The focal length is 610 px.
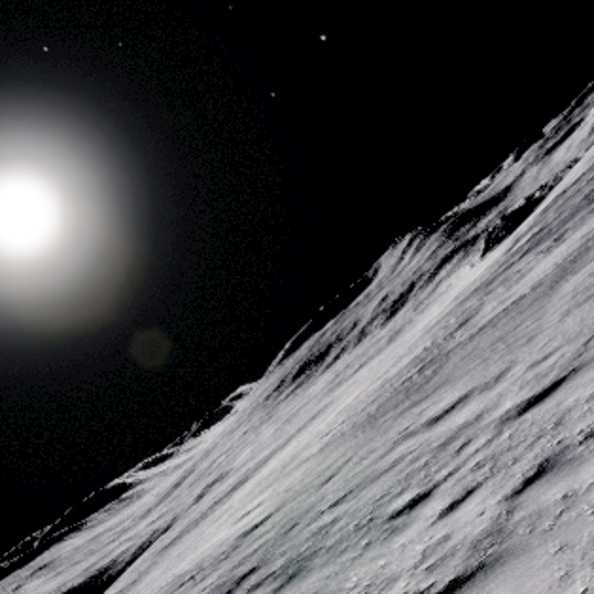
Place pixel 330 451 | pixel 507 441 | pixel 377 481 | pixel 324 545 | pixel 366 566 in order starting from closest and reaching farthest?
pixel 366 566
pixel 507 441
pixel 324 545
pixel 377 481
pixel 330 451

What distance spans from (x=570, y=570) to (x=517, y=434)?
142 inches

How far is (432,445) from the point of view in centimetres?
1033

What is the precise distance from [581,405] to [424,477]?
251cm

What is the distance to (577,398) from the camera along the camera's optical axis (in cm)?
772

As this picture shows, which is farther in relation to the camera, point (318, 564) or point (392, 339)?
point (392, 339)

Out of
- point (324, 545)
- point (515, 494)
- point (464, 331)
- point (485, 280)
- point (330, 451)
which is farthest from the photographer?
point (485, 280)

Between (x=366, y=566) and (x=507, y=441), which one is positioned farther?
(x=507, y=441)

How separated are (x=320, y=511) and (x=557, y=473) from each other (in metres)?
5.89

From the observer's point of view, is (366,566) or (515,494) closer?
(515,494)

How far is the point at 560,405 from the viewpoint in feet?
25.9

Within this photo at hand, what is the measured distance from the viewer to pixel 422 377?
17206 millimetres

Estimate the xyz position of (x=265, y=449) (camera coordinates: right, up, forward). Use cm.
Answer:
(-395, -1877, 7196)

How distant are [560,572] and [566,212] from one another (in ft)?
84.9

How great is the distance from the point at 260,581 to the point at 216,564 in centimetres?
402

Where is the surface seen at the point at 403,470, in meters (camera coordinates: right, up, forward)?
(1.70, -2.91, 10.10)

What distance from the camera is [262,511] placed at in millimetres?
15538

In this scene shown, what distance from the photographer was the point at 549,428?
24.4 ft

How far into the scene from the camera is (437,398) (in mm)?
13429

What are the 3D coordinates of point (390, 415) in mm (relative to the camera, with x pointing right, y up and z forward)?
(2223, -3039, 15380)

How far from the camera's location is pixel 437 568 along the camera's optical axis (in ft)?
19.6

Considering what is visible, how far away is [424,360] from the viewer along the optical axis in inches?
782

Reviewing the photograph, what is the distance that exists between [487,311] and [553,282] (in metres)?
3.57
